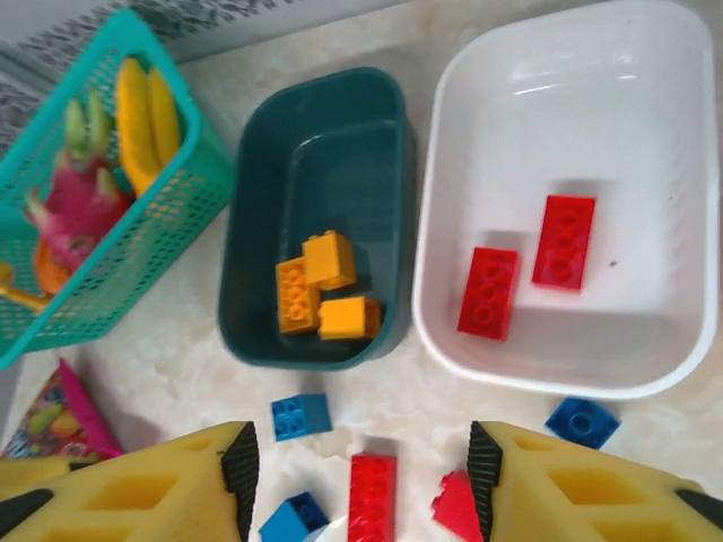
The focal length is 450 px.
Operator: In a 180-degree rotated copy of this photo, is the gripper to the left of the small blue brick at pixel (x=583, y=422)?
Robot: No.
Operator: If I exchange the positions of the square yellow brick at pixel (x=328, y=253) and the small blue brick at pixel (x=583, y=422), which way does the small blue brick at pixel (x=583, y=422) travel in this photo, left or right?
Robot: Left.
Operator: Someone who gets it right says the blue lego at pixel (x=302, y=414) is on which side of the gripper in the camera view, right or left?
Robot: Left.
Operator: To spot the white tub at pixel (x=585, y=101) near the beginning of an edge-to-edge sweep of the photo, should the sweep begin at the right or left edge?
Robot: Right.
